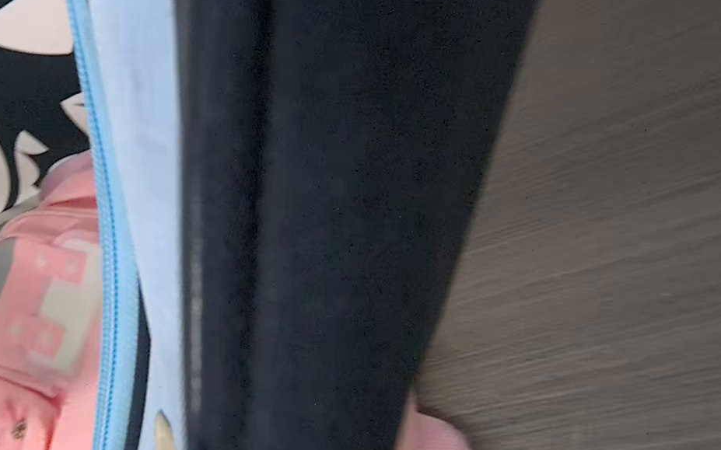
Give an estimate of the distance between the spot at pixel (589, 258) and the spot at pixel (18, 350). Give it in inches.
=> About 16.7 inches.
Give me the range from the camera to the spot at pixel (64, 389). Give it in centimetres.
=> About 34.4 centimetres.
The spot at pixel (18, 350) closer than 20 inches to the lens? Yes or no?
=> Yes.
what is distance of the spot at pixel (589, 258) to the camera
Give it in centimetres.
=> About 35.9 centimetres.
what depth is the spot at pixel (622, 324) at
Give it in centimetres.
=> About 33.8 centimetres.
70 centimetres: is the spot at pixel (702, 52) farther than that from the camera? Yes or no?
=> No.
